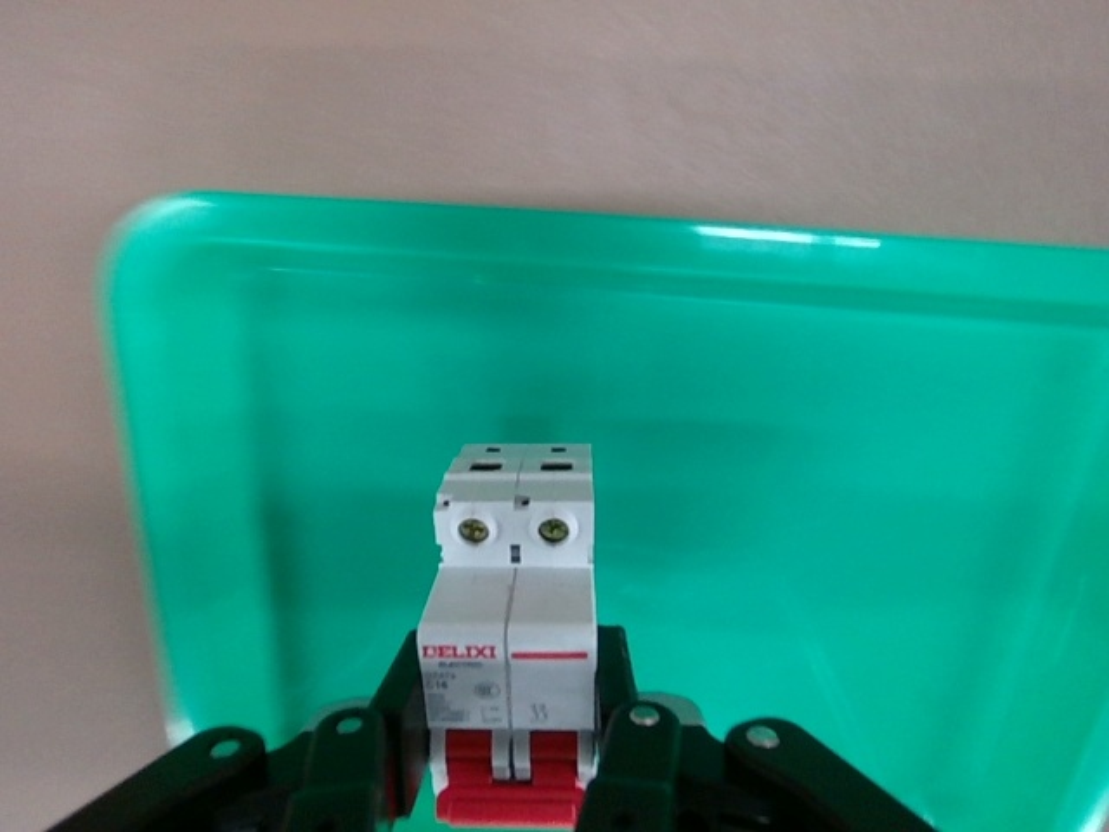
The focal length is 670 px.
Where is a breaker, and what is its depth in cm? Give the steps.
Position in the image: (506, 637)
Edges: (418, 635), (596, 635)
Apparent span = 596 - 418 = 178 px
Actual span ~ 3.5 cm
Distance = focal length * actual span / apparent span = 670 * 3.5 / 178 = 13.2 cm
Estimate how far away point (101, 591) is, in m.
0.268
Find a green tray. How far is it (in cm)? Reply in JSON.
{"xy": [844, 429], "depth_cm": 22.3}
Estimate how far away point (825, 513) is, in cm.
23.4
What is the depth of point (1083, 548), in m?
0.222
